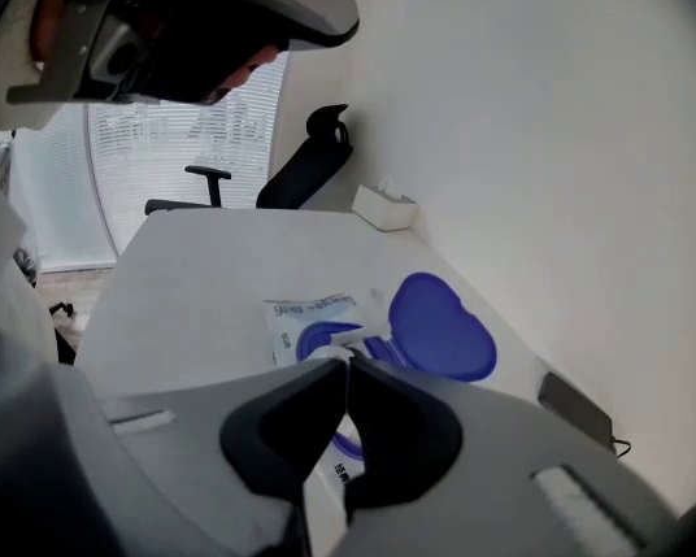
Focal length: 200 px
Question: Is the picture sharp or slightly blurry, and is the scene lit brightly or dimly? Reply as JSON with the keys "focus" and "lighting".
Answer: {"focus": "slightly blurry", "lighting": "bright"}

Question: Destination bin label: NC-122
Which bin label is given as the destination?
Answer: NC-122

Question: Tell which is farther away: the point at (x=375, y=305) or the point at (x=431, y=210).
Answer: the point at (x=431, y=210)

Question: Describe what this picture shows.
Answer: A gripper with black fingers reaches over a white table towards an open blue case and a printed packet, with an office chair and window blinds in the background.

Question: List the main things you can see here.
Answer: gripper, white table, open blue case, printed packet, tissue box, black office chair, window blinds, dark flat device with a cable

Question: Need the closer of the point at (x=195, y=225) and the point at pixel (x=305, y=323) to the camera.
Answer: the point at pixel (x=305, y=323)

